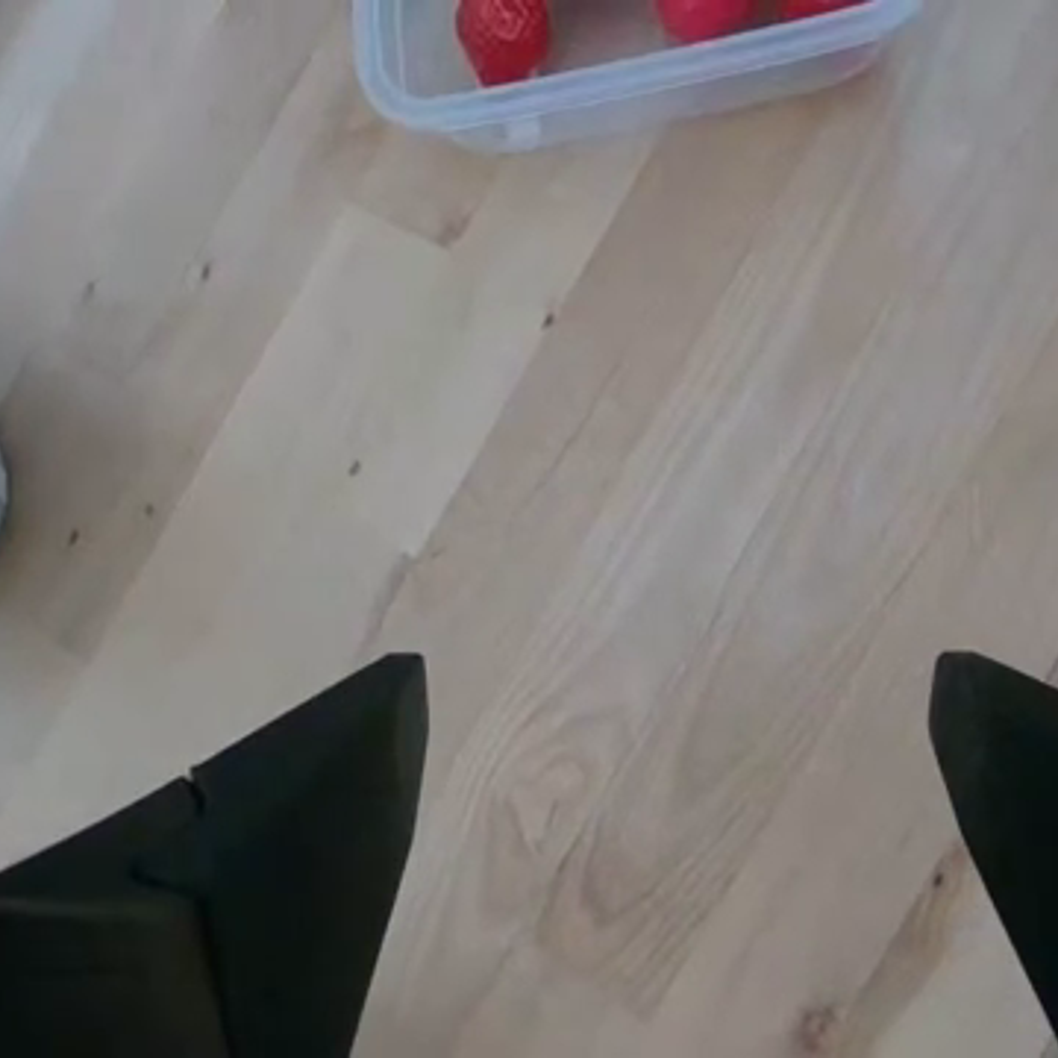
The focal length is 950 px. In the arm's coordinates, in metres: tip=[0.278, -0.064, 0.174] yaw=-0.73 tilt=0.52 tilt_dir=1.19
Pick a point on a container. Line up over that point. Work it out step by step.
Container: at (630, 83)
Spot straight below the gripper: (755, 680)
Gap right in the image ≈ -0.029 m
Gap up in the image ≈ 0.172 m
Image right, in the arm's axes = (cos(yaw), sin(yaw)) = (cos(-0.73), sin(-0.73)) = (0.745, -0.667)
Image up, in the arm's axes = (-sin(yaw), cos(yaw)) = (0.667, 0.745)
Move = gap right × image right + gap up × image up = -0.029 × (0.745, -0.667) + 0.172 × (0.667, 0.745) = (0.093, 0.147) m
Goal = tip + move = (0.278, -0.064) + (0.093, 0.147) = (0.371, 0.083) m
Length of the move = √(0.093² + 0.147²) = 0.174 m
Already lined up (within 0.02 m)? 0.174 ≥ 0.02, so no
